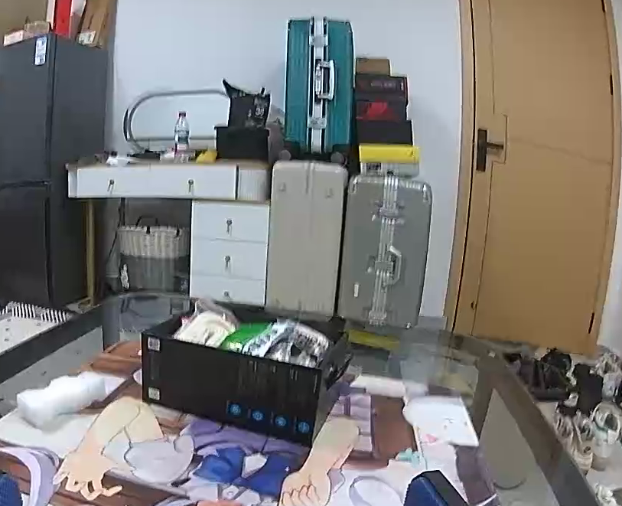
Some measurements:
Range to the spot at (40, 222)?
2.00m

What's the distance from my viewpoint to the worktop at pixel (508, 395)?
0.56m

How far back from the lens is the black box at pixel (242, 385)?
0.39m

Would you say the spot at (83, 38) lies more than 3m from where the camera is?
no

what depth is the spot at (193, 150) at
1.99m

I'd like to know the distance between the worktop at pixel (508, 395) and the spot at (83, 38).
2.70m

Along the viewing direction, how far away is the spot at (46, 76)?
1.90m

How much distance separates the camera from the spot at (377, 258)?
1.86m

